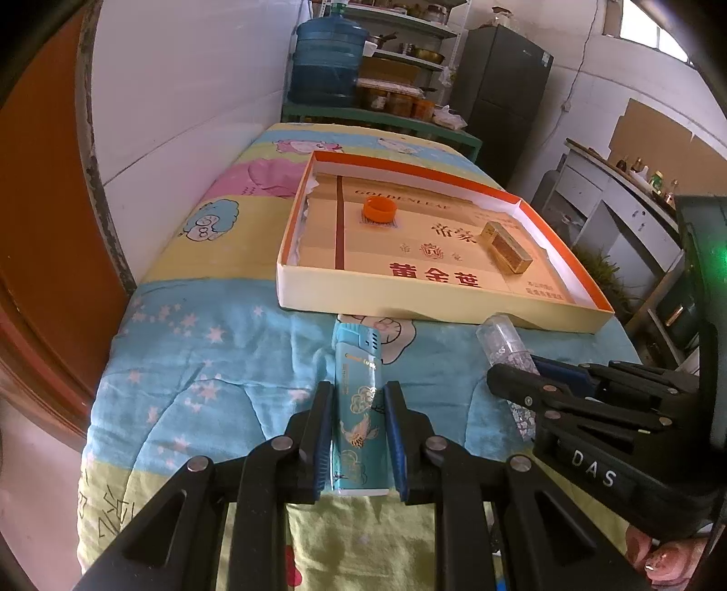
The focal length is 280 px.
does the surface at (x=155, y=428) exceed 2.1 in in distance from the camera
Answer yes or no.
yes
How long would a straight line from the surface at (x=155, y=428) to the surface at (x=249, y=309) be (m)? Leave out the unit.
0.088
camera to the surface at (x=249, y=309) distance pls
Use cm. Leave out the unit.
15.7
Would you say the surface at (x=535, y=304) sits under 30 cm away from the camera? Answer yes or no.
yes
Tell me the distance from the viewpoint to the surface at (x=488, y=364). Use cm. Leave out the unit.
16.2
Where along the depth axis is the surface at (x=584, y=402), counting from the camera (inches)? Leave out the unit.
3.3
